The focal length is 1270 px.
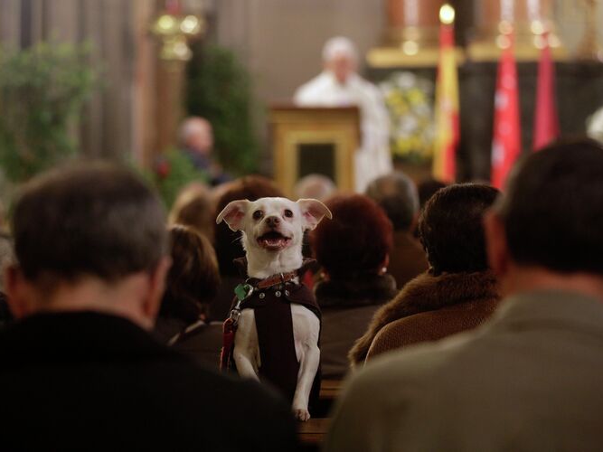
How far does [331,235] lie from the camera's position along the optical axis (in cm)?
408

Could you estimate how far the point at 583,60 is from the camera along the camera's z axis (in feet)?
46.4

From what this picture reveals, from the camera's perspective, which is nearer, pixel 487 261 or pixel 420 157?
pixel 487 261

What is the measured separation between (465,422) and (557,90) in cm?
1259

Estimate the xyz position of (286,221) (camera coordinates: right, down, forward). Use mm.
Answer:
(-41, -13, 3422)

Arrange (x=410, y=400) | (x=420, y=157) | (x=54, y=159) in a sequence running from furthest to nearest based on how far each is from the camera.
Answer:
(x=420, y=157) → (x=54, y=159) → (x=410, y=400)

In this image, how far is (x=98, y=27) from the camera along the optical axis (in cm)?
1235

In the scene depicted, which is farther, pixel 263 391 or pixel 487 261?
pixel 487 261

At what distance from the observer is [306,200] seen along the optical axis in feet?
11.6

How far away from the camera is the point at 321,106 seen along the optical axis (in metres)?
10.9

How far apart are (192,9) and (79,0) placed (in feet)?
4.38

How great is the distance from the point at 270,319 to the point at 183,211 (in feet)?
9.78

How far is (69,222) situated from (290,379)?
157 centimetres

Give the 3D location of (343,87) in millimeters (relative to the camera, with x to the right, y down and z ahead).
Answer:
(412, -1377, 12622)

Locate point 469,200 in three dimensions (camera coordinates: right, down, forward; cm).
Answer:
(42, -6, 317)

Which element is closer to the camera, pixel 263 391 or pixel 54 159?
pixel 263 391

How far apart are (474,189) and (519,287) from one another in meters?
1.30

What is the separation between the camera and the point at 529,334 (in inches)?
73.5

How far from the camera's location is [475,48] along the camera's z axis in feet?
47.2

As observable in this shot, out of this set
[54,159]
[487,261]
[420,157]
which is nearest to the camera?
[487,261]

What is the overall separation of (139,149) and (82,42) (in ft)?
5.94

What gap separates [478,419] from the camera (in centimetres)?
181

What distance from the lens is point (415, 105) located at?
1373 cm
